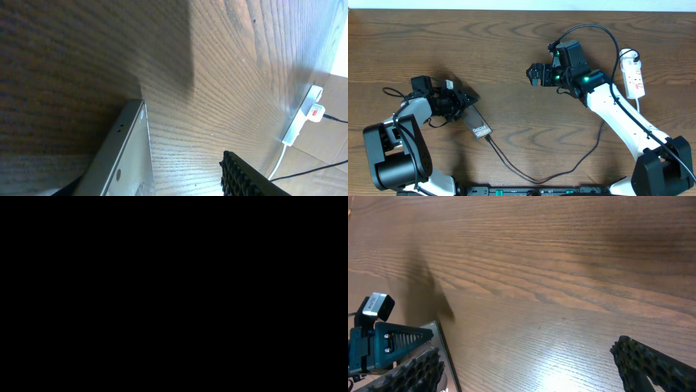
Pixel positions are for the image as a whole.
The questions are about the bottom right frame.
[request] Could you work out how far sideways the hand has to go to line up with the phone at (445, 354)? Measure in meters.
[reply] 0.141 m left.
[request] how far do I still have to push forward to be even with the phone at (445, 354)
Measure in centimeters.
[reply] 17.7 cm.
